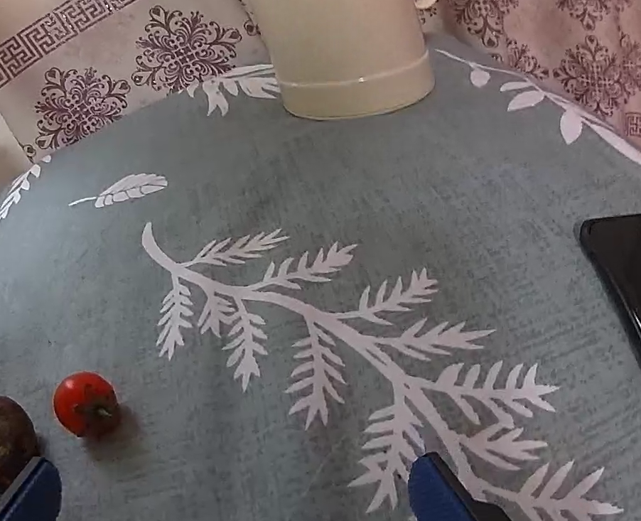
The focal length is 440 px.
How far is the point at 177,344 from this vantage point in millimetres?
178

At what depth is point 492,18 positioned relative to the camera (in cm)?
45.8

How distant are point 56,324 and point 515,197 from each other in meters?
0.254

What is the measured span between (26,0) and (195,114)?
0.299m

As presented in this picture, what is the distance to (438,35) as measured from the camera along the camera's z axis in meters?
0.421

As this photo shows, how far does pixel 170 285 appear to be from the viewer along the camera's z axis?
0.208 metres

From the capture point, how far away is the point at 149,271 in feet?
0.729

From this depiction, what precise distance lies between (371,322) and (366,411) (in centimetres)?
3.8

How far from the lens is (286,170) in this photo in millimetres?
262

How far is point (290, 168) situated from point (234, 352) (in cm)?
13.4

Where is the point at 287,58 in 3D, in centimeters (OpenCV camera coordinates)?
(-1.8, -15.0, 30.1)

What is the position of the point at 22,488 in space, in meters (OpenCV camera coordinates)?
(-0.066, 0.050, 0.072)

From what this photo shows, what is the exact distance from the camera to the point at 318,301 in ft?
0.586

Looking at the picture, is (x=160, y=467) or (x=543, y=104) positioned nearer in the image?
(x=160, y=467)

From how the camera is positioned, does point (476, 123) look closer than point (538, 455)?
No

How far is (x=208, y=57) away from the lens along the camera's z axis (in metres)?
0.489

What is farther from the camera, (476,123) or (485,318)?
(476,123)
